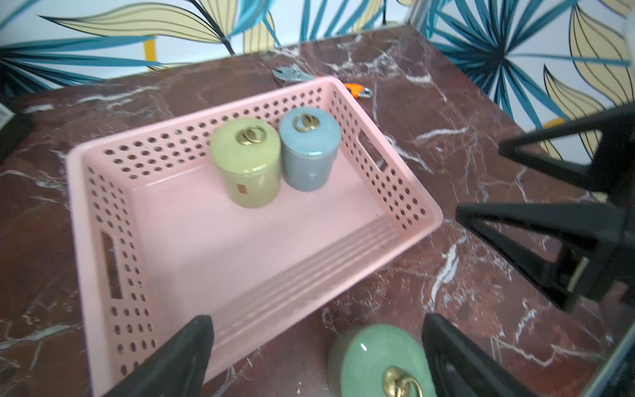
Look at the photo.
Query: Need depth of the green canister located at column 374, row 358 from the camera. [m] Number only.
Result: 0.181
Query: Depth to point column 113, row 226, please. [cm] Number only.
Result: 23.7
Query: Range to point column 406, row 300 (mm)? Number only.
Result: 292
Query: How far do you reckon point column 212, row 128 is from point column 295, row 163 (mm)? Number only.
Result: 123
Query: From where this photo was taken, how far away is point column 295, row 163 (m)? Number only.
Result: 0.284
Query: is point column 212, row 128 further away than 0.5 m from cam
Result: No.
